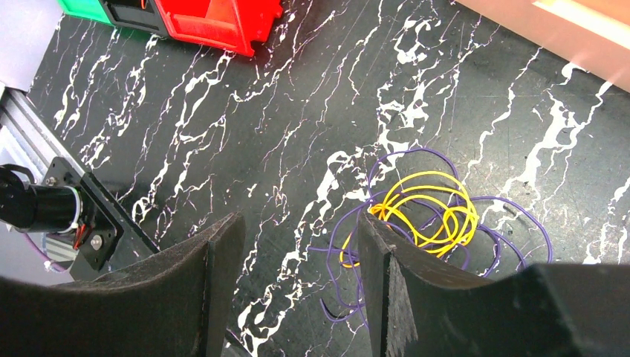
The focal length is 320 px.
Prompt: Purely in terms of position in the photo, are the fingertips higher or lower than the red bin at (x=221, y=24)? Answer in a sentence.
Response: The fingertips are lower in the photo.

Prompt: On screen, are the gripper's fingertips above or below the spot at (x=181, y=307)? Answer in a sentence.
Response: The gripper's fingertips appear above the spot at (x=181, y=307) in the picture.

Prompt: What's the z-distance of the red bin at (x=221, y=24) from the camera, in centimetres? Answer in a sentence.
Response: The camera is separated from the red bin by 31.8 cm.

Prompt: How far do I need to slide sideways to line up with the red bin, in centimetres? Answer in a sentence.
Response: The left/right displacement of the red bin relative to the tool tip is 8.2 cm left.

